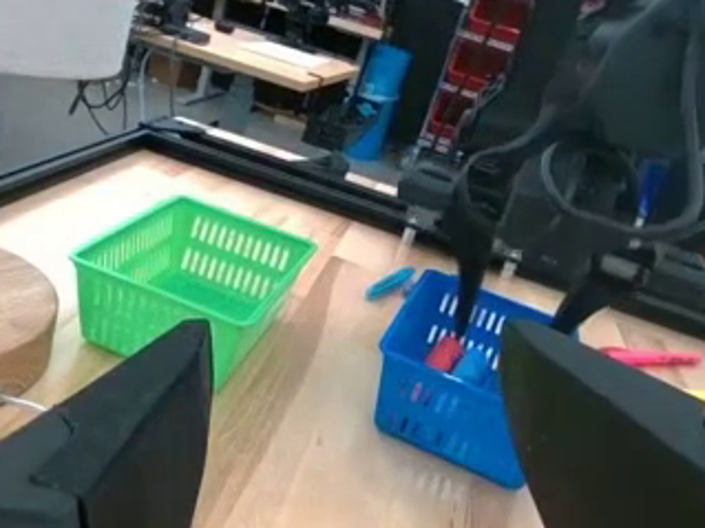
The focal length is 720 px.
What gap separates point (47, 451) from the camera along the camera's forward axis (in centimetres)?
6.4

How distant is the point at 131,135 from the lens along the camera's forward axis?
76.8 cm

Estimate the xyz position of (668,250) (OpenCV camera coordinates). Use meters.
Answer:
(0.176, -0.008, 0.414)

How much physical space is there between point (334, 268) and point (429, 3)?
4.486 meters

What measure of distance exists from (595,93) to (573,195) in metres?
0.060

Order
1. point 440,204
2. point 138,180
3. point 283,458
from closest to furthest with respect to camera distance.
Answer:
point 283,458
point 440,204
point 138,180

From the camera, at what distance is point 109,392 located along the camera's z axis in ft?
0.256

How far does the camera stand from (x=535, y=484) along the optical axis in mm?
98

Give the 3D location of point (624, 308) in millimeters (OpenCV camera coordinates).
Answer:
(281, 45, 771)

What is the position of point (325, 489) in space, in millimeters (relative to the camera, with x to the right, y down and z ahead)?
(-14, 115, 372)

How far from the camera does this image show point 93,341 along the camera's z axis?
425mm

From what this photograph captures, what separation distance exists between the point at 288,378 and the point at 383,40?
4.431 meters

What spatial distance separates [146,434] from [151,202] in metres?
0.610

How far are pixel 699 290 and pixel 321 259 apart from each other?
1.066 ft

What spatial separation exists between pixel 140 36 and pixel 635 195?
6.467 ft

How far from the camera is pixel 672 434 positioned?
7.3cm

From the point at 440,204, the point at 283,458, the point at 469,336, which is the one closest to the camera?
the point at 283,458

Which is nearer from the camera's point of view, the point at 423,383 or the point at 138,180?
the point at 423,383

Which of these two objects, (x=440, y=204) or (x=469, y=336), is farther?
(x=469, y=336)

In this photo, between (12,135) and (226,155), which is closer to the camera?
(226,155)

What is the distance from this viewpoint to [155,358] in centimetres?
8.9

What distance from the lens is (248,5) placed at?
4815mm

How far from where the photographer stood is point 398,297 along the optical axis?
0.628 meters
